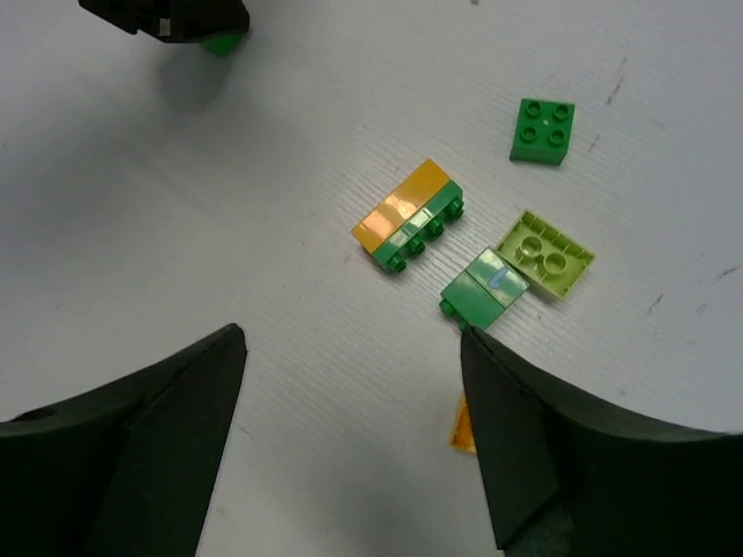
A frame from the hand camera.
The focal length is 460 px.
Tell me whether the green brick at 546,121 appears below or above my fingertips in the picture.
above
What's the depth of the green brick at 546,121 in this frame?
10.5 inches
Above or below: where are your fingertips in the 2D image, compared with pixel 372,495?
above
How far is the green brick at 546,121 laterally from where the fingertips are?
right 4.2 inches
